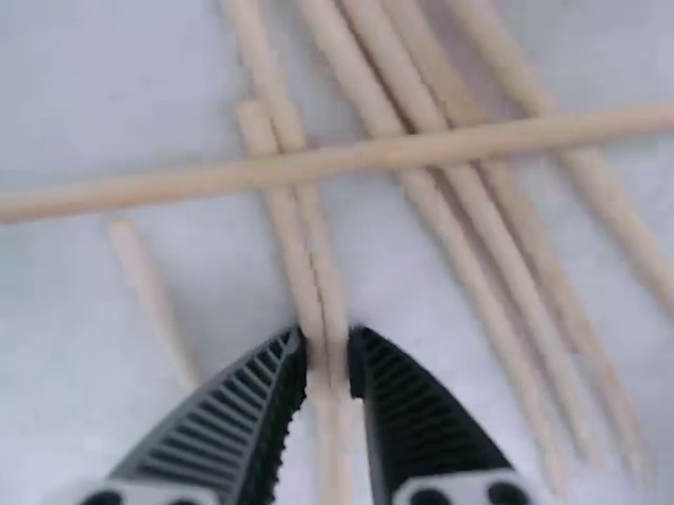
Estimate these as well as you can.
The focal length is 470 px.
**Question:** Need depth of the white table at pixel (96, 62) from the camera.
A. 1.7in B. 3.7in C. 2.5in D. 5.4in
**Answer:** B. 3.7in

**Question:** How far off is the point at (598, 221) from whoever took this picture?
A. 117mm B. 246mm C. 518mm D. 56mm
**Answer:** A. 117mm

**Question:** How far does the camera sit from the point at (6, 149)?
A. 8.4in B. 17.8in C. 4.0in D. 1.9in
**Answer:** C. 4.0in

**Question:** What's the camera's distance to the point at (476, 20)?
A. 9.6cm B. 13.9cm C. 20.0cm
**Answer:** A. 9.6cm

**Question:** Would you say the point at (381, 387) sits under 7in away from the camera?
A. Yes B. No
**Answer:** A. Yes

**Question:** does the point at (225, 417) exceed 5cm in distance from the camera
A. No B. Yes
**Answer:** B. Yes

